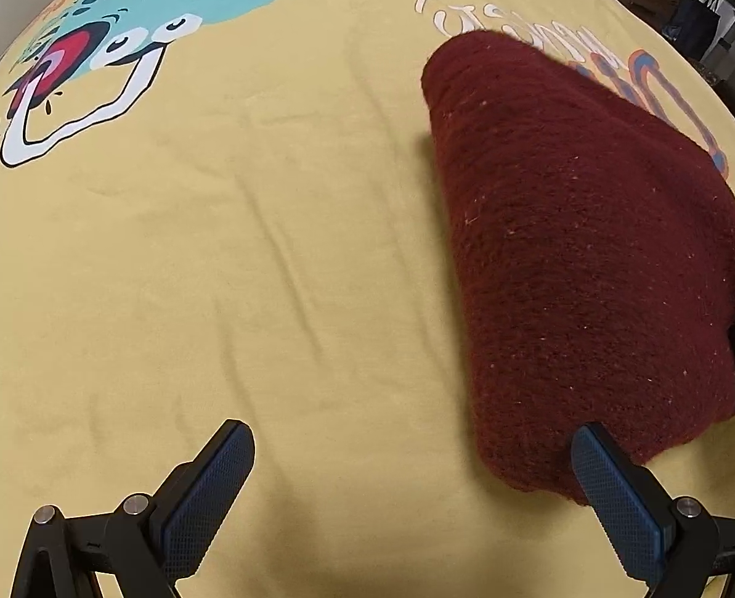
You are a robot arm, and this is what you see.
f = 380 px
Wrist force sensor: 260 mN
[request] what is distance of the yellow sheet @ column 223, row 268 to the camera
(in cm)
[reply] 21.6 centimeters
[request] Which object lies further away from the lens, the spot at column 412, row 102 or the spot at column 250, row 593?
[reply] the spot at column 412, row 102
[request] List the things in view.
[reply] Dark red cloth, printed yellow fabric, gripper fingers
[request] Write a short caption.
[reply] A robot gripper reaches toward a maroon cloth on a yellow printed sheet.
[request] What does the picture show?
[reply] A folded dark red fuzzy cloth lies on a yellow fabric with cartoon prints, with two gripper fingers at the bottom of the view.
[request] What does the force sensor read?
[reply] The wrist force sensor reads 260 mN.
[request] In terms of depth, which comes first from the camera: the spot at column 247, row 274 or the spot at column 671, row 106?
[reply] the spot at column 247, row 274
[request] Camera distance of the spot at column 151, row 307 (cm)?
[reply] 20.8 centimeters
